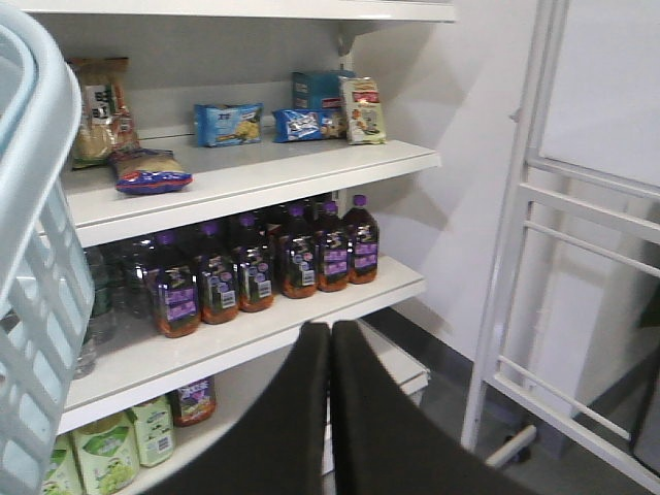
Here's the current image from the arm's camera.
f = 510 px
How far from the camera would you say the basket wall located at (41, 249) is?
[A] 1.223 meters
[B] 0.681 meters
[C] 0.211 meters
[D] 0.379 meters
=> C
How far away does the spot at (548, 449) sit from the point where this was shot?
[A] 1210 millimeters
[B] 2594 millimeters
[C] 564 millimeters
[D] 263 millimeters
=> A
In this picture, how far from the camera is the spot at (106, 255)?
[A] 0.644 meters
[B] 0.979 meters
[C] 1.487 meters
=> B
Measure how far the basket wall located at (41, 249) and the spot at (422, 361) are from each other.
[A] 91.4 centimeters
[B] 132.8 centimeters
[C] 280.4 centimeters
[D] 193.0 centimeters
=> B
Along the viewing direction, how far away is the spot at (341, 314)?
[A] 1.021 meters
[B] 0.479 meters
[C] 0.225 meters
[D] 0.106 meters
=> A
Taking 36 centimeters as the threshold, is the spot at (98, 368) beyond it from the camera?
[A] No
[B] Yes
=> B
